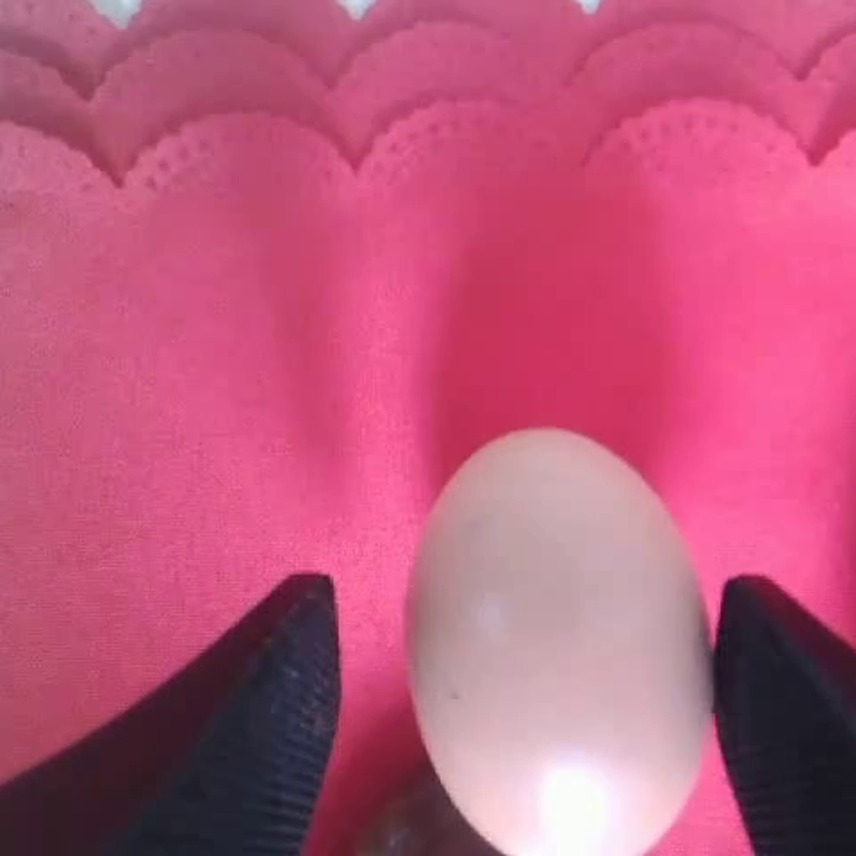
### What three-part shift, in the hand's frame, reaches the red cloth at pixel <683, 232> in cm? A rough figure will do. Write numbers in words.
Right: two centimetres; up: five centimetres; forward: four centimetres.

